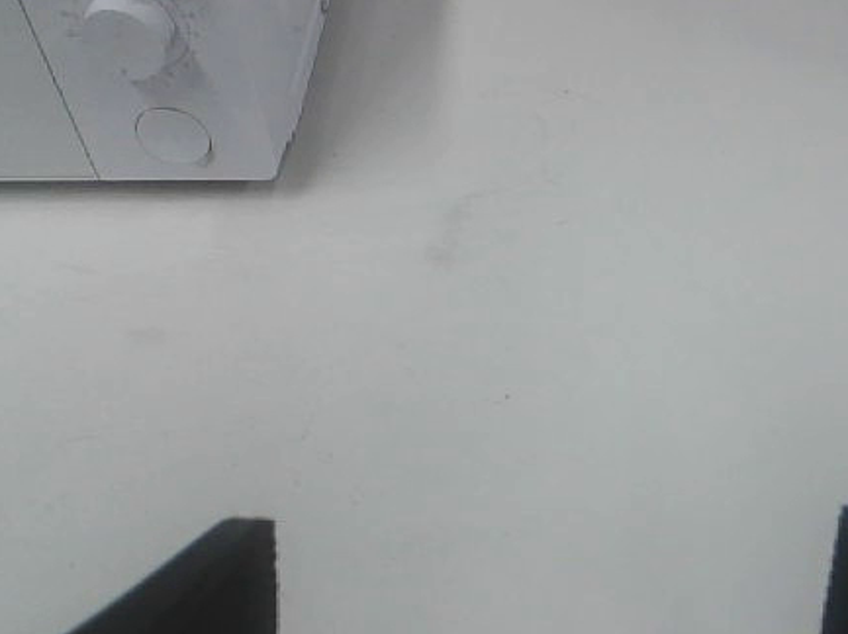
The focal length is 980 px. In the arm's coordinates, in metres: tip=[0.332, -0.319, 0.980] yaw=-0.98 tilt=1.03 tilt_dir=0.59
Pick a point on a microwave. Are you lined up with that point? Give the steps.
Microwave: at (143, 18)
Going straight down, the gripper lands: below the image
Error right in the image: about -0.172 m
Error up in the image: about 0.324 m
Image right, in the arm's axes = (cos(yaw), sin(yaw)) = (cos(-0.98), sin(-0.98)) = (0.557, -0.830)
Image up, in the arm's axes = (-sin(yaw), cos(yaw)) = (0.830, 0.557)
Move = error right * image right + error up * image up = -0.172 * (0.557, -0.830) + 0.324 * (0.830, 0.557) = (0.173, 0.323) m
Goal = tip + move = (0.332, -0.319) + (0.173, 0.323) = (0.505, 0.004) m
Length of the move = sqrt(0.173^2 + 0.323^2) = 0.366 m
Lined up (within 0.02 m)? 0.366 >= 0.02, so no
